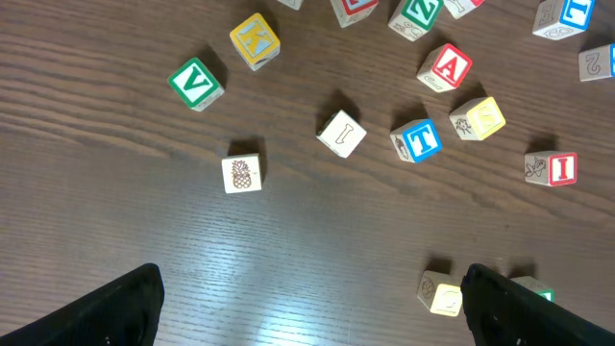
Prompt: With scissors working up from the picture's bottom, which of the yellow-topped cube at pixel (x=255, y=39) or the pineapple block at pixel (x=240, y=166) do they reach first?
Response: the pineapple block

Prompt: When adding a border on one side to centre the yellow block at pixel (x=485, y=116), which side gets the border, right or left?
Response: right

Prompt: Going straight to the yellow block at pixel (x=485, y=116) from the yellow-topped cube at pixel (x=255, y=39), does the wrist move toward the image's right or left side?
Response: right

